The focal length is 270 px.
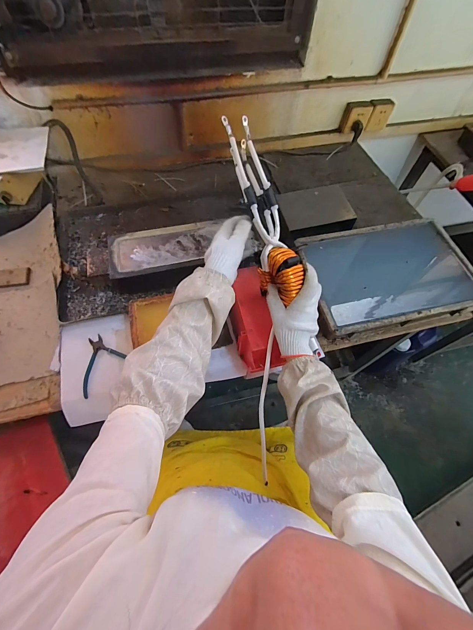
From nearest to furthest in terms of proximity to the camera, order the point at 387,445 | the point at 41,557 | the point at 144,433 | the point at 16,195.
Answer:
1. the point at 41,557
2. the point at 144,433
3. the point at 16,195
4. the point at 387,445

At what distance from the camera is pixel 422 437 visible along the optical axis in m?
1.33

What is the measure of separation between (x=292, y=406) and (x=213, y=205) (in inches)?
27.42

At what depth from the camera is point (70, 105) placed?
2.697ft

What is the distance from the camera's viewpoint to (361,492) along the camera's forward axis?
32.4cm

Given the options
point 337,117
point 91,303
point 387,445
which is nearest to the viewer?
point 91,303

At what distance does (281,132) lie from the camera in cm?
106.2

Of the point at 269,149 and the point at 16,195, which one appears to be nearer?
the point at 16,195

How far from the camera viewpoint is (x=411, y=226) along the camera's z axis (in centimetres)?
80.6

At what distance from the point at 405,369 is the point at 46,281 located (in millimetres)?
1638

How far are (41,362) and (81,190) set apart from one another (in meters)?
0.60

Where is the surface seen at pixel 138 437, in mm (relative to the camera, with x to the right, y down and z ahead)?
(-103, 130, 281)

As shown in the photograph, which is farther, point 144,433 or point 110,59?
point 110,59

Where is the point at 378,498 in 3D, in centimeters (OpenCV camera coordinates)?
(16.6, 21.7, 31.4)

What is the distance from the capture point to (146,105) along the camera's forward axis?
2.868 ft

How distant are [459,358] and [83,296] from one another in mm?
1816

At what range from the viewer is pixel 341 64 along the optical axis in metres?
0.92

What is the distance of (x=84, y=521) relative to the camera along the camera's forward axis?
7.43 inches

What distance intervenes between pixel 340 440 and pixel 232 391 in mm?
1036

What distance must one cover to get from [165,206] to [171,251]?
10.61 inches

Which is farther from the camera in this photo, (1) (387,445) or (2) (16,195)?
(1) (387,445)

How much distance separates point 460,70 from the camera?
1.03m

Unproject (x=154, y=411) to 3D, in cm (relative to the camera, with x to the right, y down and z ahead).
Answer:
(-10.1, 12.0, 33.1)
